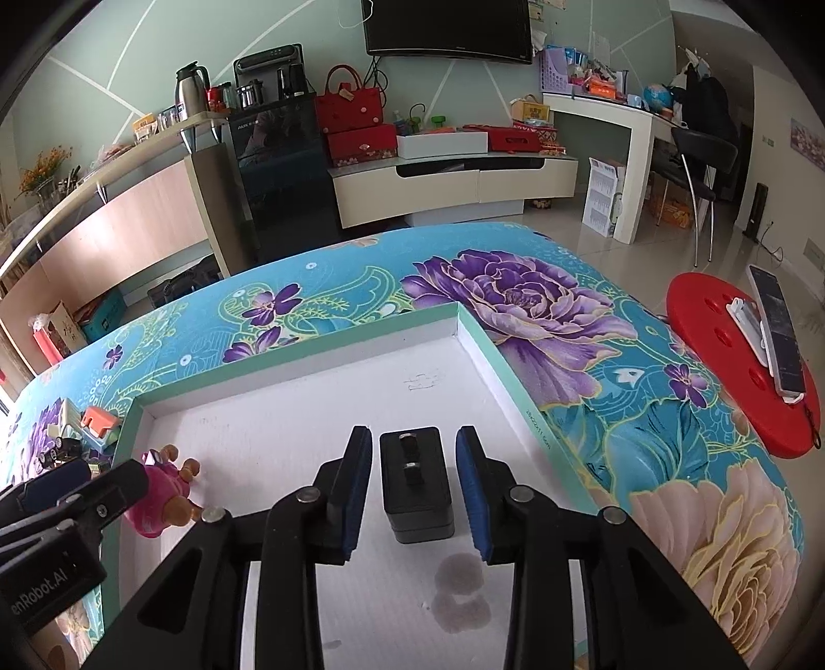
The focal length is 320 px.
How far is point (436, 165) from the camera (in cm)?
119.6
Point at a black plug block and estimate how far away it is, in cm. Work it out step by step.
Location: (413, 471)
Opposite edges: (382, 490), (448, 481)
Size in pixels = sqrt((448 - 382)**2 + (490 - 481)**2) = 67 px
Physical size ~ 2.6 cm
Distance = focal length * physical size / size in pixels = 320 * 2.6 / 67 = 12.4 cm
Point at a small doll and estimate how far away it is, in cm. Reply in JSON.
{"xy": [167, 505], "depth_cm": 12.1}
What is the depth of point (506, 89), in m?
1.290
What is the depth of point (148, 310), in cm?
119.2
